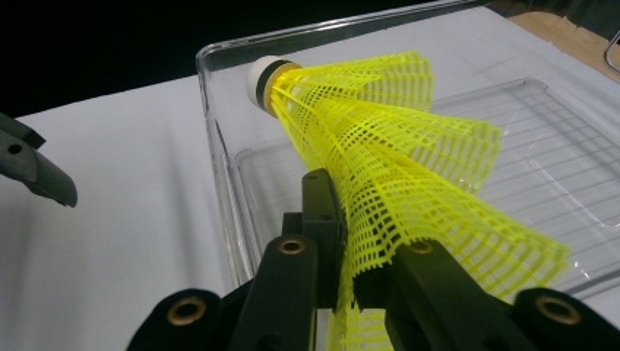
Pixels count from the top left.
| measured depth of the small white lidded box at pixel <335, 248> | not in view |
| tray wall pixel | <220, 182> |
